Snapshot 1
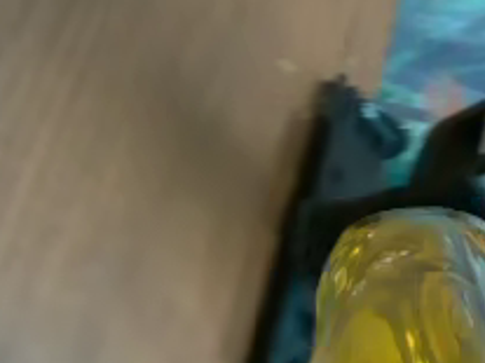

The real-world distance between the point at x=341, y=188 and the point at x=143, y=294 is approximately 17.4 cm.
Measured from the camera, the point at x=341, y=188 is 53.2 cm away.
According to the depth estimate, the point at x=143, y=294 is 41.8 cm from the camera.
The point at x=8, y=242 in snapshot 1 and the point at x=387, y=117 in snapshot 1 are 32.6 cm apart.
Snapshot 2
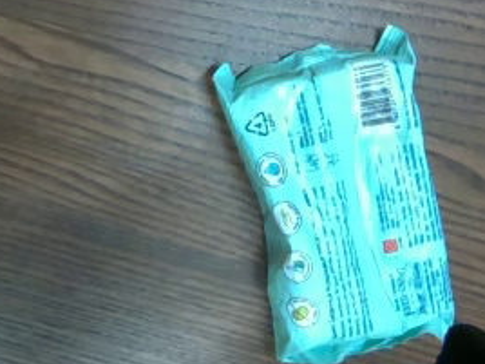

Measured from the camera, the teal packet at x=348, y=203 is 23.5 cm away.
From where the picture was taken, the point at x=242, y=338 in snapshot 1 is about 45.9 cm away.
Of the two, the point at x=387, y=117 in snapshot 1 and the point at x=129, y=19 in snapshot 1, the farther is the point at x=387, y=117 in snapshot 1.
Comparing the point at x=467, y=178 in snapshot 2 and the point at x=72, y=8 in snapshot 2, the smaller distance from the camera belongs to the point at x=72, y=8 in snapshot 2.
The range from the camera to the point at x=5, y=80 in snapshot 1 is 39.8 cm.
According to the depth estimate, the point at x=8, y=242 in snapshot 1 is 37.4 cm from the camera.
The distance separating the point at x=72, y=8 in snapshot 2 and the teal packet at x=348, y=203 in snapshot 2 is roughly 13.3 cm.
